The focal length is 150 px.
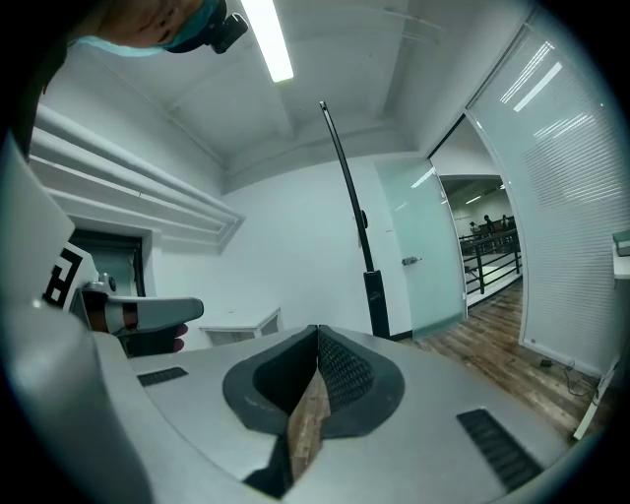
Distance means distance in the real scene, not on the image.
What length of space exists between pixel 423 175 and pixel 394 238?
1.024 metres

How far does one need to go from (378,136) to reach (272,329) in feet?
10.456

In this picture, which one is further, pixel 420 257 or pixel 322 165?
pixel 322 165

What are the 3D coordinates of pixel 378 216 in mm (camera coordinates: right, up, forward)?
(760, 447, 1702)

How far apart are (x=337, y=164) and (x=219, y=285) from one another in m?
2.335

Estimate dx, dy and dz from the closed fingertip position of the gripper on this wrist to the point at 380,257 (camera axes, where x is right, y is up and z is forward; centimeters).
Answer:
(76.7, -0.1, 156.4)

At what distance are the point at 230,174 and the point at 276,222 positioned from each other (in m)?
1.312

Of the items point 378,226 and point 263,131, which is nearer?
point 378,226

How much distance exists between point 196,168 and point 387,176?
101.55 inches

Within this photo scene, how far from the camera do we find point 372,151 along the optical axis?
1839 mm

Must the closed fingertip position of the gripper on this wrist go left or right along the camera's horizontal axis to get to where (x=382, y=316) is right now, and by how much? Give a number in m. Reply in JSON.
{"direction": "right", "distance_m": 0.155}

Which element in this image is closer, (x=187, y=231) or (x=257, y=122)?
(x=187, y=231)

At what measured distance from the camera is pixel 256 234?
6.215 feet

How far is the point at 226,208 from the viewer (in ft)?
5.150

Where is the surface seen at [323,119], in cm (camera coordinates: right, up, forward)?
(12.4, 218.9, 196.2)

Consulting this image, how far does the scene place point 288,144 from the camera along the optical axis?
2.035 m

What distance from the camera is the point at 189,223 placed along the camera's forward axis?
4.931 ft

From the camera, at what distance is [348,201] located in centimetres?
175.8

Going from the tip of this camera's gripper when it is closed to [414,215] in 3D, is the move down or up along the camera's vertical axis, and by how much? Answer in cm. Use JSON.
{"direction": "up", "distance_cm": 52.1}

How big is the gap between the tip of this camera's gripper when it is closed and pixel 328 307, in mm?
1716

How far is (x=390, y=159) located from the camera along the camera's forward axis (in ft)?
5.610

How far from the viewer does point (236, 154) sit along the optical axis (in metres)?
2.159

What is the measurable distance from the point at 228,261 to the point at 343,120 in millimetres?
2823

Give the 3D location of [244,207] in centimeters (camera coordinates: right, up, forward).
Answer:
(-101.3, 65.1, 195.7)

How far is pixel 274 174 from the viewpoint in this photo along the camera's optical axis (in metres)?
1.993
